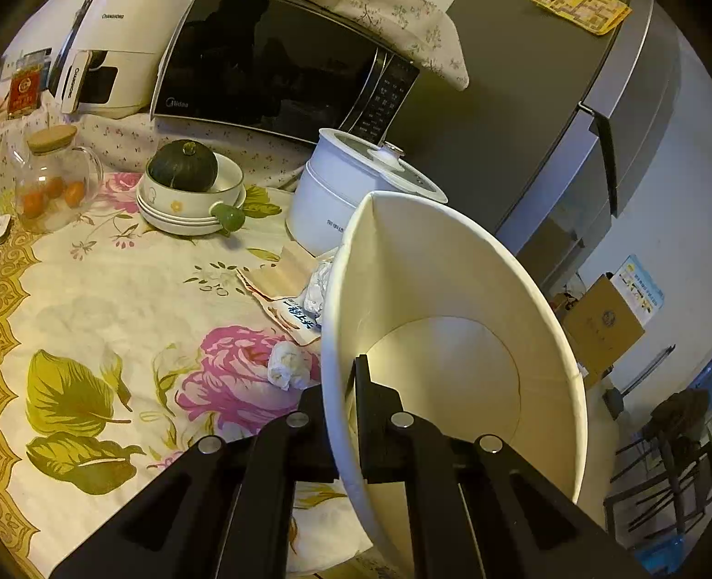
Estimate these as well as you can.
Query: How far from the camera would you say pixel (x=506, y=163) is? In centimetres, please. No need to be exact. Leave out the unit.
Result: 49
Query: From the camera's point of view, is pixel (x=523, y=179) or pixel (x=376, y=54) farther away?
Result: pixel (x=523, y=179)
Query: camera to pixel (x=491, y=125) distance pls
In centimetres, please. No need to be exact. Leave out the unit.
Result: 51
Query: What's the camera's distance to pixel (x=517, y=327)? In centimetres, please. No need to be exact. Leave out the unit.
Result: 11
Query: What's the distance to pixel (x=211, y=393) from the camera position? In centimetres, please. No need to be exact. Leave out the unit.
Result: 22
